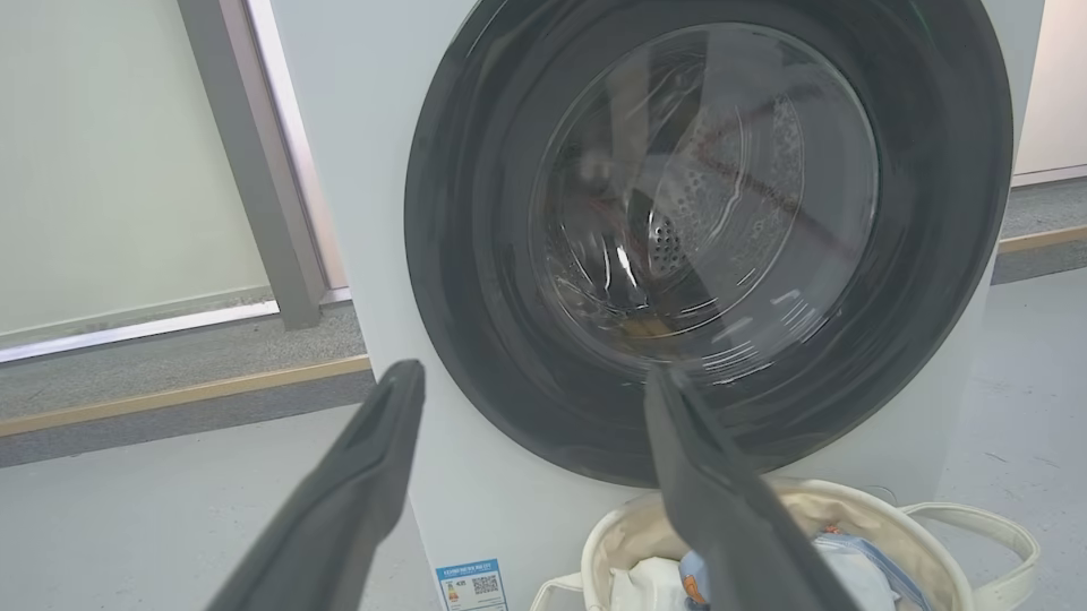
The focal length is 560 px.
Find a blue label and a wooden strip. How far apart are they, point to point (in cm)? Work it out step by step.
Blue label: pixel (474, 597), depth: about 62.0 cm
Wooden strip: pixel (238, 385), depth: about 123.3 cm
Offset across the image: about 62.5 cm
Depth offset = 123.3 - 62.0 = 61.3 cm
Straight-line distance = sqrt(offset across the image^2 + depth offset^2) = sqrt(62.5^2 + 61.3^2) = 87.5 cm
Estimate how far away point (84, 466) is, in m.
1.16
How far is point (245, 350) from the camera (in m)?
1.25
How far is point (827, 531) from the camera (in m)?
0.56
